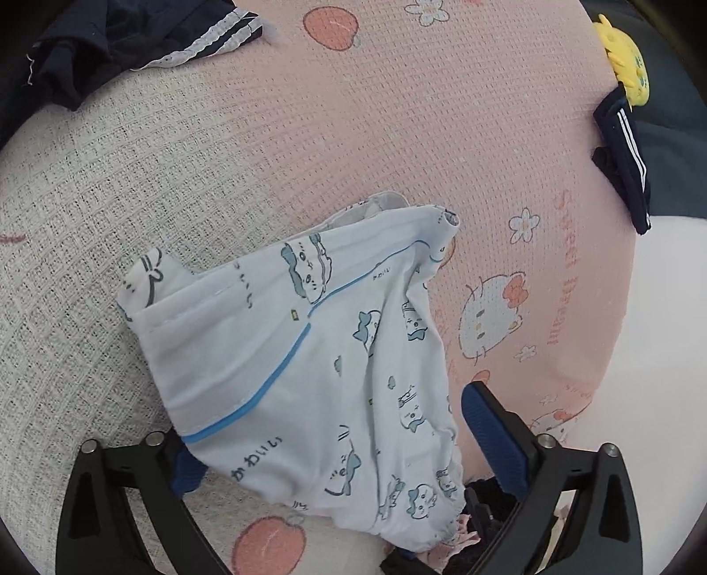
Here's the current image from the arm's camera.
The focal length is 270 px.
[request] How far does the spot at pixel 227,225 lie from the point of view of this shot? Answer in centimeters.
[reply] 10.3 cm
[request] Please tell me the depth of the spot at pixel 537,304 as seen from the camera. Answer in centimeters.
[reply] 37.1 cm
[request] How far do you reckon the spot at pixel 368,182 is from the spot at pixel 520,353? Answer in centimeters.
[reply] 42.8 cm
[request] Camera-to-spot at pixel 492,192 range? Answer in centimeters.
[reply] 27.1 cm
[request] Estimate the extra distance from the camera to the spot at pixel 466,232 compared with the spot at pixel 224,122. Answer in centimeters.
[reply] 18.8 cm
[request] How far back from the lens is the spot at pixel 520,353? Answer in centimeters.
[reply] 43.6 cm
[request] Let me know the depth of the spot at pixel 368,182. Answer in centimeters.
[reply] 21.2 cm
